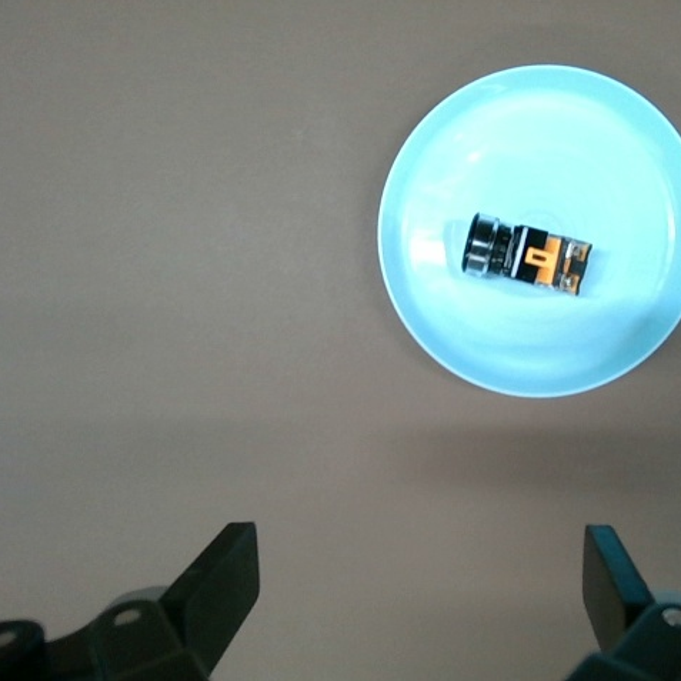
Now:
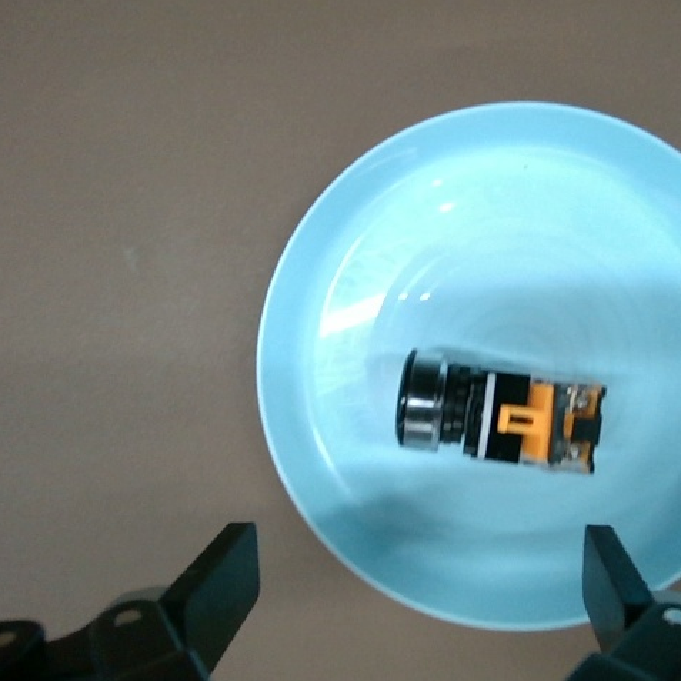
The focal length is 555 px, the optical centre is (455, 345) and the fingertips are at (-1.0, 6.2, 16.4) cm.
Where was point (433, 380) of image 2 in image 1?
[489, 231]
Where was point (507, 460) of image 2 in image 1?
[528, 281]
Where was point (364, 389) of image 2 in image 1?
[440, 239]
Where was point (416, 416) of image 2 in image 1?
[476, 251]
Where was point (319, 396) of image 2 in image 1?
[412, 241]
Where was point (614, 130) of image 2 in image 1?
[624, 94]
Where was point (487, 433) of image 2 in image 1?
[518, 263]
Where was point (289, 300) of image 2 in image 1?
[402, 174]
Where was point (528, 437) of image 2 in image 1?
[542, 268]
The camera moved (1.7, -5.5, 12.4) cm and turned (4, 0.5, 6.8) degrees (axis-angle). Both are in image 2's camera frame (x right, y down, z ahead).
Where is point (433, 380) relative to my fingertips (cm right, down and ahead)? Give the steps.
Match in image 1: (489, 231)
Lens distortion: small
With the camera's turn undone = (489, 231) rotated by (-4, -0.5, -6.8) degrees = (472, 268)
Shift in y = 268 − 380 = -112 px
Pixels from centre = 268 − 345 = -77 px
Depth = (focal length × move down − pixels from centre × move ahead) ÷ shift = (555 × (-5.5) − (-77) × 12.4) ÷ (-112) = (-3052.5 − (-954.8)) ÷ (-112) = -2097.7 ÷ (-112) = 18.7 cm
Right of the camera = (x − centre x) × depth ÷ focal length = (433 − 455) × 18.7 ÷ 555 = -0.7 cm
Down from the camera = (y − centre y) × depth ÷ focal length = (380 − 345) × 18.7 ÷ 555 = 1.2 cm
Offset = (right, down, depth) − fingertips = (-0.7, 1.2, 18.7) − (-1.0, 6.2, 16.4) = (0.3, -5.0, 2.3) cm
Between the fingers? no
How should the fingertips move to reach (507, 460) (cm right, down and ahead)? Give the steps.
Match in image 1: (528, 281)
Lens distortion: small
With the camera's turn undone = (528, 281) rotated by (-4, -0.5, -6.8) degrees = (517, 312)
Shift in y = 312 − 460 = -148 px
Pixels from centre = 312 − 345 = -33 px
Depth = (focal length × move down − pixels from centre × move ahead) ÷ shift = (555 × (-5.5) − (-33) × 12.4) ÷ (-148) = (-3052.5 − (-409.2)) ÷ (-148) = -2643.3 ÷ (-148) = 17.9 cm
Right of the camera = (x − centre x) × depth ÷ focal length = (507 − 455) × 17.9 ÷ 555 = 1.7 cm
Down from the camera = (y − centre y) × depth ÷ focal length = (460 − 345) × 17.9 ÷ 555 = 3.7 cm
Offset = (right, down, depth) − fingertips = (1.7, 3.7, 17.9) − (-1.0, 6.2, 16.4) = (2.7, -2.5, 1.5) cm
Between the fingers? no
